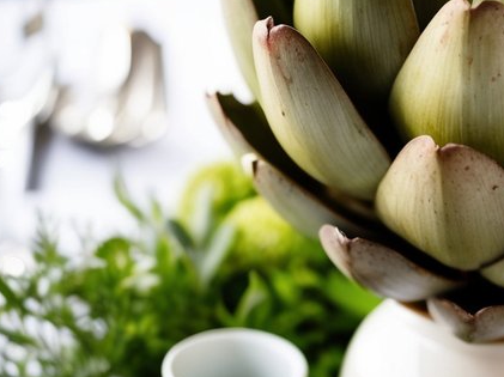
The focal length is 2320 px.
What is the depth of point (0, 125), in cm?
83.7
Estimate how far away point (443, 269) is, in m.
0.663
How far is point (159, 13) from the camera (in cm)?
101.3
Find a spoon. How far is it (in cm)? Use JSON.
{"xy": [108, 101], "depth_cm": 92.4}
